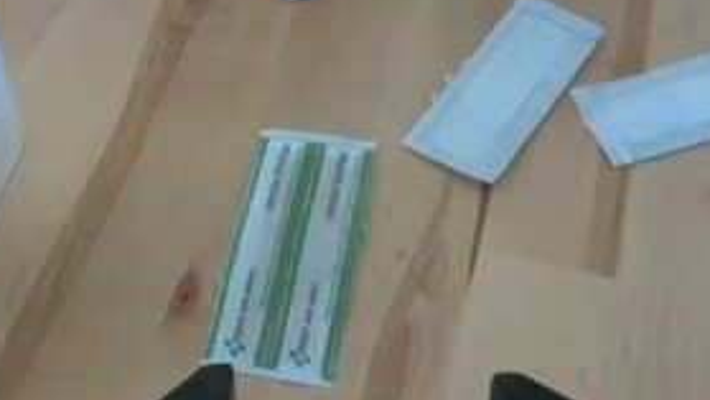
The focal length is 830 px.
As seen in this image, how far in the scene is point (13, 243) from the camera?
0.852 feet

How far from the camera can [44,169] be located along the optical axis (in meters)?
0.28

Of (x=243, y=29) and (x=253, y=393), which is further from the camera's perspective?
(x=243, y=29)

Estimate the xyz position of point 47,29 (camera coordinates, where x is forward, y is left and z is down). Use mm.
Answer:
(311, 118, -65)

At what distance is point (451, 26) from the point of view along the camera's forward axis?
1.047 feet

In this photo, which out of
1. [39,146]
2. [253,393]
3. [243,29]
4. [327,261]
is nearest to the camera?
[253,393]

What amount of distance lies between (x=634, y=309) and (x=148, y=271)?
151 millimetres

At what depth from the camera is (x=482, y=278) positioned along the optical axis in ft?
0.85

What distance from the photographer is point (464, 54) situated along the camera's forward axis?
0.31 m

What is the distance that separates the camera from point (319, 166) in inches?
11.04

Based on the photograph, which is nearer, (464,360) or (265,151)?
(464,360)

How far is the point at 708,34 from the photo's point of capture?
322mm

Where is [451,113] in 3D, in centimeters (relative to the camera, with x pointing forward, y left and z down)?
(29.6, -3.3, -3.0)

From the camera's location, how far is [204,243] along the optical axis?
0.26 metres

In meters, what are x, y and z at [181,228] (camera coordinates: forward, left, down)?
(0.265, 0.057, 0.009)

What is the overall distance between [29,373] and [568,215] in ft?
0.58

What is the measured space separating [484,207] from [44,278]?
5.65 inches

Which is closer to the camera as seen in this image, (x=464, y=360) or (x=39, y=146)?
(x=464, y=360)

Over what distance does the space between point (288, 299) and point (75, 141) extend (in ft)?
0.32

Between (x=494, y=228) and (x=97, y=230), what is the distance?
0.13 metres

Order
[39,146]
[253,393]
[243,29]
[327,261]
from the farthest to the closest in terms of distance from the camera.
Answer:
[243,29]
[39,146]
[327,261]
[253,393]

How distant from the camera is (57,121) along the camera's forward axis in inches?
11.32
